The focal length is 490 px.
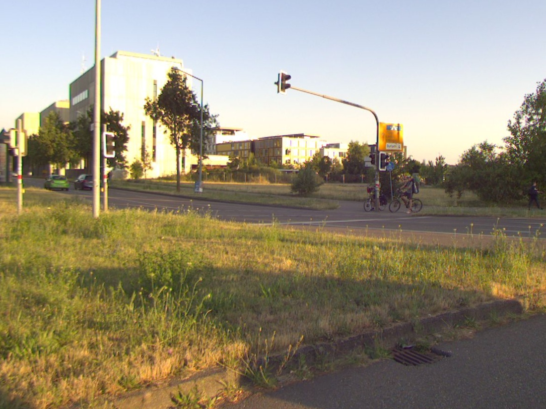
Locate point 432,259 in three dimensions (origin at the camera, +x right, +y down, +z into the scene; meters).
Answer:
(2.47, 0.82, 7.49)

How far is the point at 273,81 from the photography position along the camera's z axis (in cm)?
2150

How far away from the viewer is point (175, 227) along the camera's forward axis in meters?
11.9

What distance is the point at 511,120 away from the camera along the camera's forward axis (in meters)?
30.6

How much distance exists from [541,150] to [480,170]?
3.64 metres

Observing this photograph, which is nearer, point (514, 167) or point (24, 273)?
point (24, 273)

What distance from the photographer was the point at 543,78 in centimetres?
2917

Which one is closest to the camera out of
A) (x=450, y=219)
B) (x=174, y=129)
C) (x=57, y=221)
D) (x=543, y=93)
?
(x=57, y=221)

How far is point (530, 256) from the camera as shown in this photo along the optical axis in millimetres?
7865

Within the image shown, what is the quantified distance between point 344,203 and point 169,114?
20.2 m

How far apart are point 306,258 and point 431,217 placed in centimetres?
1408

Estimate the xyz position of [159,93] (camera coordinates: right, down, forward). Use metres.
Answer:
(-9.81, -9.30, 43.65)

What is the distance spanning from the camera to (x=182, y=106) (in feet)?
145

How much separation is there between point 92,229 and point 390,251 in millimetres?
7310

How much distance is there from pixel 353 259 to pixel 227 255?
2085 millimetres

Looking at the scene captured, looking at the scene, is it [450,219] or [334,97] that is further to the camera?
[334,97]

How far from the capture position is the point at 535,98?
2930cm

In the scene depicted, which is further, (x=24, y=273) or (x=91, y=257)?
(x=91, y=257)

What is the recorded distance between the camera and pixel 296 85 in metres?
22.5

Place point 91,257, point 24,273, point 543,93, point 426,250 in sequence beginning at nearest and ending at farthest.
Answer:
point 24,273 → point 91,257 → point 426,250 → point 543,93

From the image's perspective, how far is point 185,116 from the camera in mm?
45096

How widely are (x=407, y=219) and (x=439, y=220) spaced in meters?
1.22

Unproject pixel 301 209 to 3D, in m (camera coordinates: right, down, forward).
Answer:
(1.58, 0.25, 26.62)
